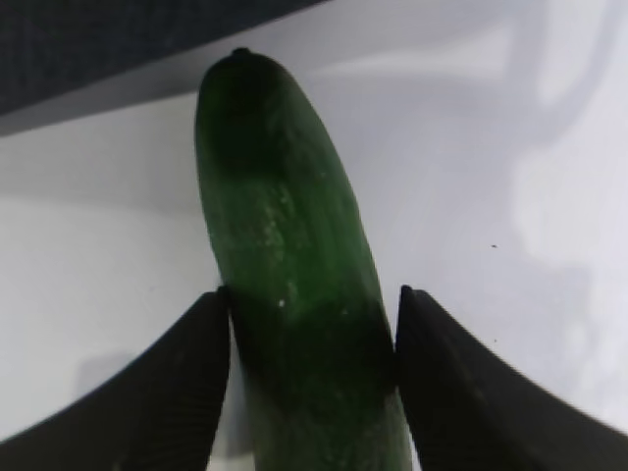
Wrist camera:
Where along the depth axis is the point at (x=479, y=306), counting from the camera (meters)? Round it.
0.18 m
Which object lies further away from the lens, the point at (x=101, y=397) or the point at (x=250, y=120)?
The point at (x=250, y=120)
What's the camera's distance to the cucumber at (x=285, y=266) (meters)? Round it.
0.10 m
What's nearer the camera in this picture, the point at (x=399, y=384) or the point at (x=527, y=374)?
The point at (x=399, y=384)
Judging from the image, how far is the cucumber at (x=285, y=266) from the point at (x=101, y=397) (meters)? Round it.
0.04 m
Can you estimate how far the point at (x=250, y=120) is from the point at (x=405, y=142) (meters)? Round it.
0.08 m
